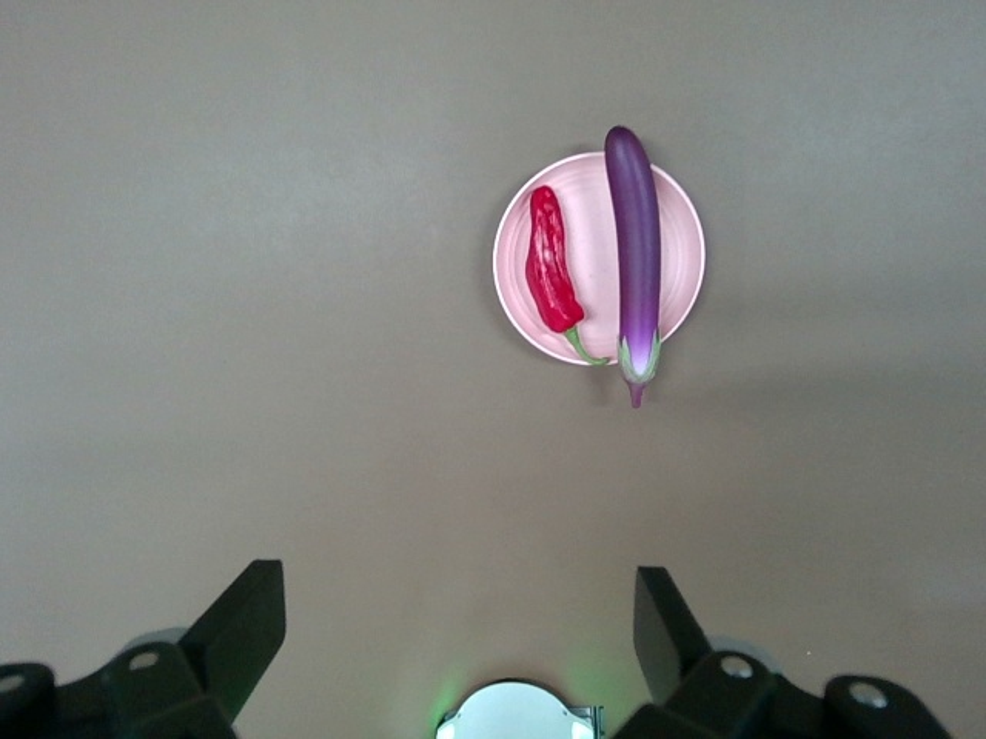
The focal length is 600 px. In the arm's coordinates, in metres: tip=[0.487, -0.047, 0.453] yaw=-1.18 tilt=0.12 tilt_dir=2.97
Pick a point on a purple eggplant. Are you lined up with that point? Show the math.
Purple eggplant: at (627, 165)
Spot straight below the gripper: (517, 350)
Offset right in the image ≈ 0.098 m
Offset up in the image ≈ 0.168 m
Image right, in the arm's axes = (cos(yaw), sin(yaw)) = (cos(-1.18), sin(-1.18)) = (0.381, -0.925)
Image up, in the arm's axes = (-sin(yaw), cos(yaw)) = (0.925, 0.381)
Move = offset right × image right + offset up × image up = 0.098 × (0.381, -0.925) + 0.168 × (0.925, 0.381) = (0.193, -0.027) m
New position = tip + move = (0.487, -0.047) + (0.193, -0.027) = (0.680, -0.074) m
Length of the move = √(0.193² + (-0.027)²) = 0.195 m
Lined up (within 0.02 m)? 0.195 ≥ 0.02, so no
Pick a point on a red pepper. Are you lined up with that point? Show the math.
Red pepper: at (549, 280)
Spot straight below the gripper: (517, 350)
Offset right in the image ≈ 0.032 m
Offset up in the image ≈ 0.072 m
Image right, in the arm's axes = (cos(yaw), sin(yaw)) = (cos(-1.18), sin(-1.18)) = (0.381, -0.925)
Image up, in the arm's axes = (-sin(yaw), cos(yaw)) = (0.925, 0.381)
Move = offset right × image right + offset up × image up = 0.032 × (0.381, -0.925) + 0.072 × (0.925, 0.381) = (0.079, -0.002) m
New position = tip + move = (0.487, -0.047) + (0.079, -0.002) = (0.566, -0.049) m
Length of the move = √(0.079² + (-0.002)²) = 0.079 m
Lined up (within 0.02 m)? 0.079 ≥ 0.02, so no
